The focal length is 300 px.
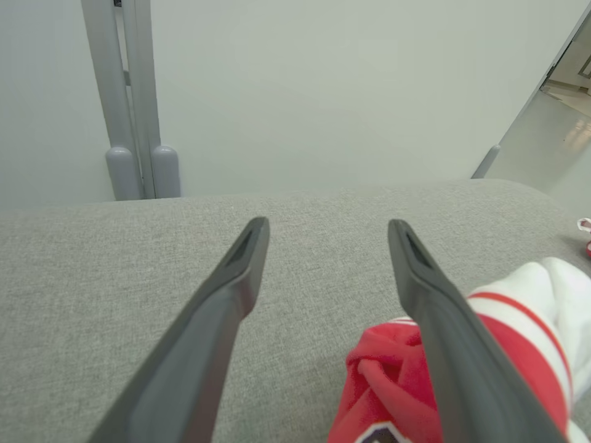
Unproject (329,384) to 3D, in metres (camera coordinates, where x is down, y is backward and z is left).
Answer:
(0.087, -0.160, -0.018)

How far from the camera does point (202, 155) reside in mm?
567

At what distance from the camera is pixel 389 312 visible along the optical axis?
0.20m

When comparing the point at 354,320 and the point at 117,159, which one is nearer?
the point at 354,320

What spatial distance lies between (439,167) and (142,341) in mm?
902

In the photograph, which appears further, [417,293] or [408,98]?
[408,98]

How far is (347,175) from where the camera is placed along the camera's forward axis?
29.39 inches

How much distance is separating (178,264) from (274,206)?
0.345ft

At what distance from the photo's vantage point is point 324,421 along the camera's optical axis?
147mm

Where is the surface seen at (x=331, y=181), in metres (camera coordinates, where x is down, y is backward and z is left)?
(-0.098, -0.734, -0.090)

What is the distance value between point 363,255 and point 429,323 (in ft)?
0.57

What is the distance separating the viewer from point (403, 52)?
1.833ft

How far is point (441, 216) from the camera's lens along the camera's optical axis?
313 millimetres

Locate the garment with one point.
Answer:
(516, 333)

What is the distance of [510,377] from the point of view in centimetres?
5.4

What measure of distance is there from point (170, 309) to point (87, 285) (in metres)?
0.05

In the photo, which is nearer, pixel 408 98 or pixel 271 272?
pixel 271 272

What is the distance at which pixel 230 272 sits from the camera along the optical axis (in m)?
0.08
